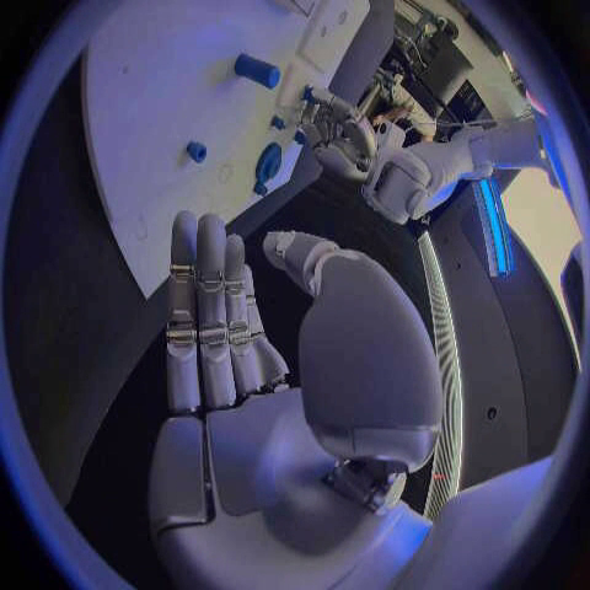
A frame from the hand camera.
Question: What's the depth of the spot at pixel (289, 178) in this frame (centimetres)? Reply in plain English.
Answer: I'd say 41.2 cm.

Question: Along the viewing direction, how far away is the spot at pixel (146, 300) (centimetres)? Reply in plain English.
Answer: 17.3 cm from the camera.

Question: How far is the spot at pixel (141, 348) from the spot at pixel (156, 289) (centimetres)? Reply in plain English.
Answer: Just about 9.8 cm.

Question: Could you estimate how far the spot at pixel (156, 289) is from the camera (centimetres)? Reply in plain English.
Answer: That's 18.4 cm.

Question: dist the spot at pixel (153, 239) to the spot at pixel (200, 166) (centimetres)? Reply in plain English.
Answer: It comes to 7.6 cm.

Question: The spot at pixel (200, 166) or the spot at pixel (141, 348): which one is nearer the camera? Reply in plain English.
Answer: The spot at pixel (200, 166).

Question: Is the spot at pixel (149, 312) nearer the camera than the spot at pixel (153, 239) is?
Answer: no

